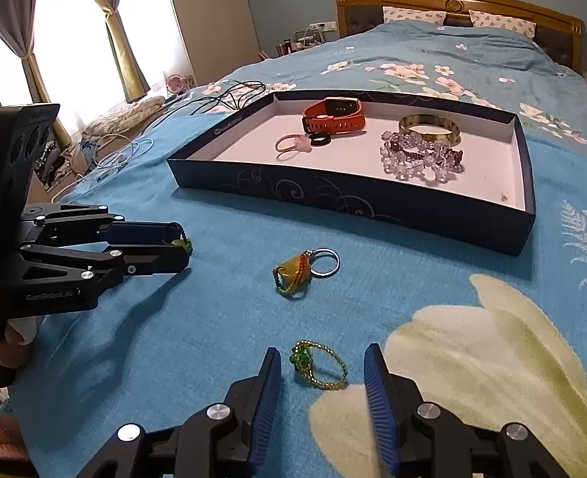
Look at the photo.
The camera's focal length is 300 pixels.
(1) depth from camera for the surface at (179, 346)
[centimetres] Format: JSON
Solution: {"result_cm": 14.8}
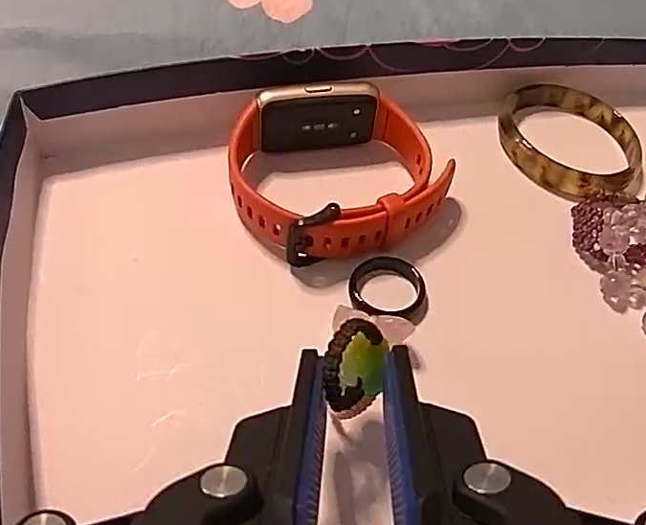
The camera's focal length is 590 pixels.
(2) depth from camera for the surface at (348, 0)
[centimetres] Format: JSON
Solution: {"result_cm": 40.6}
